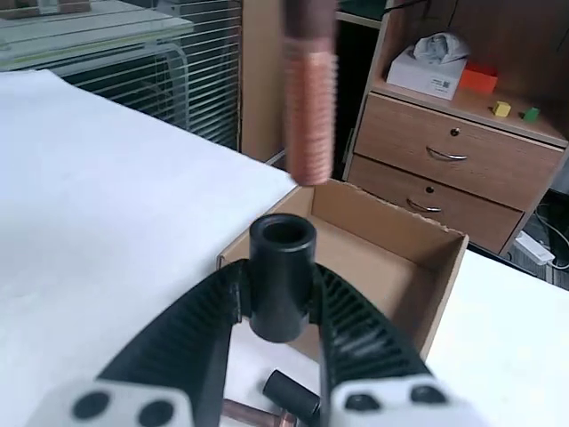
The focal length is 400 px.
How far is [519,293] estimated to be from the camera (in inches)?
14.70

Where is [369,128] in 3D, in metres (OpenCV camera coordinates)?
(0.234, -0.259, 1.219)

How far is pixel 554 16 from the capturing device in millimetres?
1123

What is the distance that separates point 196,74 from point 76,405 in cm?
112.0

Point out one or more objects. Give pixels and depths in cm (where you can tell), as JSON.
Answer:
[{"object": "loose black sleeve", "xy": [291, 395], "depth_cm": 24.8}, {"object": "upright black sleeve", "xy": [283, 266], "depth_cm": 11.5}, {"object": "open cardboard box", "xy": [391, 259], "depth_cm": 38.4}, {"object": "copper bolt", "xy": [252, 416]}]

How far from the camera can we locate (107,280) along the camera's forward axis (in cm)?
31.4

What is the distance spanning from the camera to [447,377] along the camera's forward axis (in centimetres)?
29.1

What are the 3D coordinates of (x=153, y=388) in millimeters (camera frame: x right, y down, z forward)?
(-27, 34, 79)

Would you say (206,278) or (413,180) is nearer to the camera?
(206,278)

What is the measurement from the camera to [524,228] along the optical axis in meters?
1.776

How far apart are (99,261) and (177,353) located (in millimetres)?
273

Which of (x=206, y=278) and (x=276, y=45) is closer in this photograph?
(x=206, y=278)

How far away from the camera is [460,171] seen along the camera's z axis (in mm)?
1154

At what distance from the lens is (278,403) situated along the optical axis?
9.83 inches

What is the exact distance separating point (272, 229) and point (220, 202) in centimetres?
30.1

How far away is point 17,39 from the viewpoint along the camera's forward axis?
2.472ft

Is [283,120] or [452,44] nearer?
[452,44]

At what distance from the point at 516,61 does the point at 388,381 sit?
1.421m
